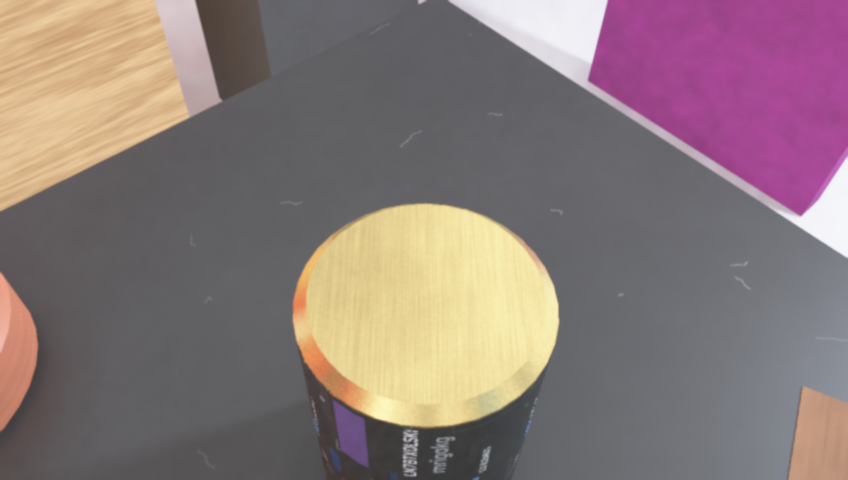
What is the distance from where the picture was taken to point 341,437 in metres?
0.205

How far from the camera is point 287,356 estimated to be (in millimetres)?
312

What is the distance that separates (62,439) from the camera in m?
0.286

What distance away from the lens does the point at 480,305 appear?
19.9 centimetres

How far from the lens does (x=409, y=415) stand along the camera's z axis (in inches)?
7.10

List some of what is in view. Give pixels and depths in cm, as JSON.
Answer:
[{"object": "can", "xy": [423, 345], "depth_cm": 19.0}]

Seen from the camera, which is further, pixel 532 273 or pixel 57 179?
pixel 57 179

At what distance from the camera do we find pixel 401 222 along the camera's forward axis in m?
0.216

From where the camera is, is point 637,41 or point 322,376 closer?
point 322,376

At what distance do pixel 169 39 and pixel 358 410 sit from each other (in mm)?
1842

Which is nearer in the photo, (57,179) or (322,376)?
(322,376)

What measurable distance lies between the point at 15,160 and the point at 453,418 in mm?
1128

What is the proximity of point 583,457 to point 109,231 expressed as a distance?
243 millimetres

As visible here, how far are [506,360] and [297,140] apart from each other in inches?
9.50

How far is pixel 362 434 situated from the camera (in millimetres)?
193

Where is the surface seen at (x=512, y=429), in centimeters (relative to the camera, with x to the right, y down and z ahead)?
(2.5, 5.3, 20.4)

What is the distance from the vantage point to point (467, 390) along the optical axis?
0.182 meters

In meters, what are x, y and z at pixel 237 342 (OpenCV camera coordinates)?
(-0.081, 0.045, 0.315)
